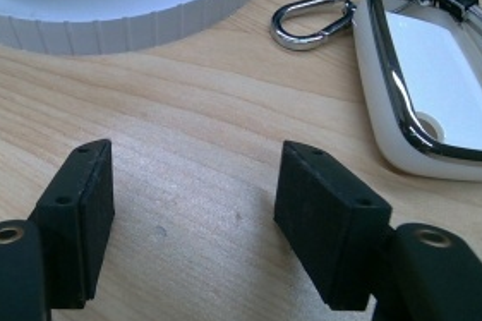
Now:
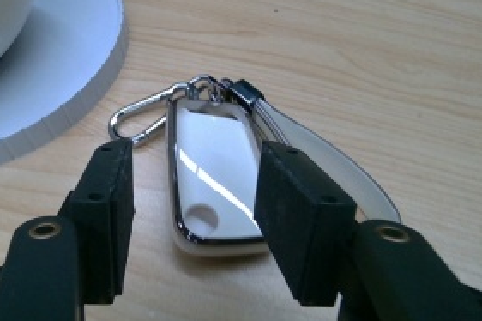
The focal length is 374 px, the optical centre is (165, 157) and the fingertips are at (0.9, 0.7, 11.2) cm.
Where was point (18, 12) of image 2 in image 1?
out of view
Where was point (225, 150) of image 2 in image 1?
[437, 59]
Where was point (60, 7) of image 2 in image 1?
out of view
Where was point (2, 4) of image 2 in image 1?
out of view
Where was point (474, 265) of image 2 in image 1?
out of view
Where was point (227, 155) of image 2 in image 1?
[440, 64]
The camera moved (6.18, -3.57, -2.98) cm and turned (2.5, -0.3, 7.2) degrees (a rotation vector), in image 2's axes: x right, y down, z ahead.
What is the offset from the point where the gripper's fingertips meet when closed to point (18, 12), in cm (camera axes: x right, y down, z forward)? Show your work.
Same point in image 1: out of view, so can't triangulate
Estimated depth ≈ 15.8 cm
Right of the camera = (x − centre x) × depth / focal length = (18 − 165) × 15.8 / 374 = -6.2 cm
Down from the camera = (y − centre y) × depth / focal length = (12 − 157) × 15.8 / 374 = -6.1 cm
Offset = (right, down, depth) − fingertips = (-6.2, -6.1, 15.8) − (0.9, 0.7, 11.2) = (-7.1, -6.8, 4.6) cm
Between the fingers? no
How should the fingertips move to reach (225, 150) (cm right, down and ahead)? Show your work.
Same point in image 1: (437, 59)
Lens distortion: small
Without the rotation = (437, 59) rotated by (-2.5, 0.3, -7.2) degrees = (423, 43)
Disparity in x = 423 − 225 = 198 px
Pixels from centre = 423 − 165 = 258 px
Depth = (focal length × move right − pixels from centre × move ahead) / disparity = (374 × 6.18 − 258 × (-2.98)) / 198 = (2311.32 − (-768.84)) / 198 = 3080.16 / 198 = 15.6 cm
Right of the camera = (x − centre x) × depth / focal length = (225 − 165) × 15.6 / 374 = 2.5 cm
Down from the camera = (y − centre y) × depth / focal length = (150 − 157) × 15.6 / 374 = -0.3 cm
Offset = (right, down, depth) − fingertips = (2.5, -0.3, 15.6) − (0.9, 0.7, 11.2) = (1.6, -1.0, 4.4) cm
Between the fingers? no
